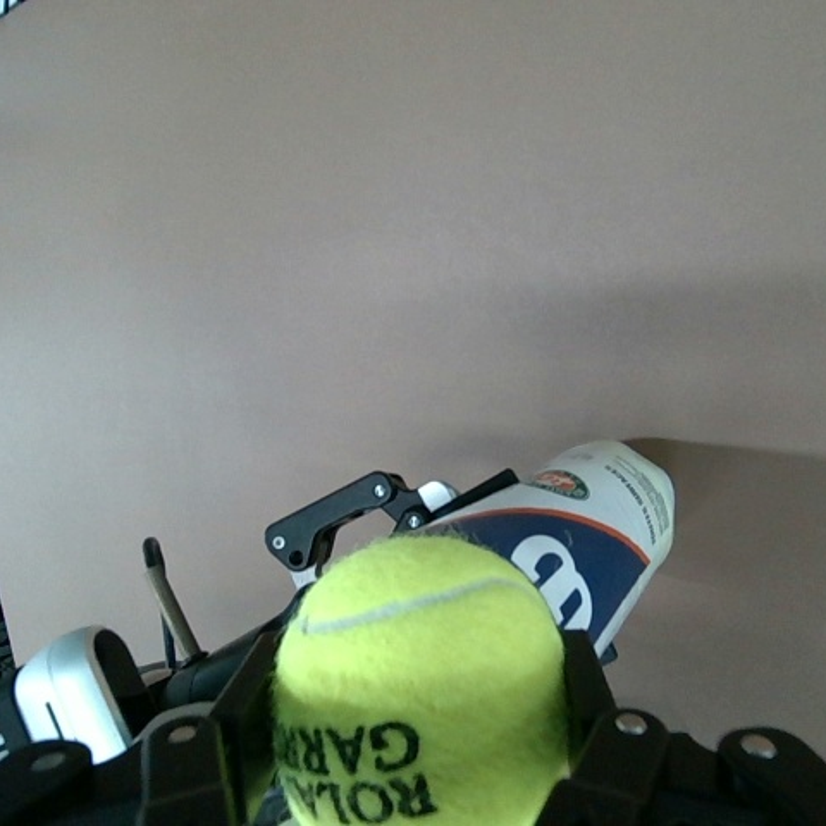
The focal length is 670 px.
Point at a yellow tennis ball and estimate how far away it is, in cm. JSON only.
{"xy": [420, 706], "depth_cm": 11.8}
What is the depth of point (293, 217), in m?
0.48
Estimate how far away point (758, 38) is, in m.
0.28
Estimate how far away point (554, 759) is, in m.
0.13
